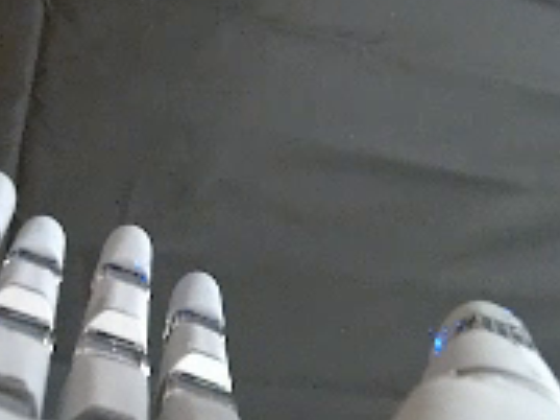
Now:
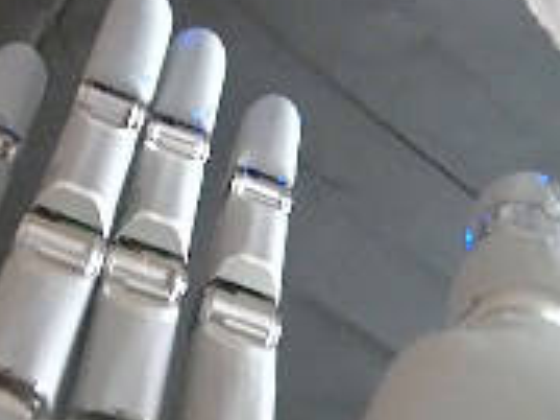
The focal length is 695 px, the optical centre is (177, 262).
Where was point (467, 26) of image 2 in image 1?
out of view
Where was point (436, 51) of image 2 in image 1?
out of view
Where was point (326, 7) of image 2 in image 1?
out of view
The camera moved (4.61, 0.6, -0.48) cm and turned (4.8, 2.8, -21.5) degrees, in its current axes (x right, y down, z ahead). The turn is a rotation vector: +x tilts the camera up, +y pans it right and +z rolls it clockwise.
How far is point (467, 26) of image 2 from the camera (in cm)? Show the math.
Same point in image 1: out of view, so can't triangulate
Depth ≈ 68.4 cm
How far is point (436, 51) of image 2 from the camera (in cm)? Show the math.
Same point in image 1: out of view, so can't triangulate
Depth ≈ 67.6 cm
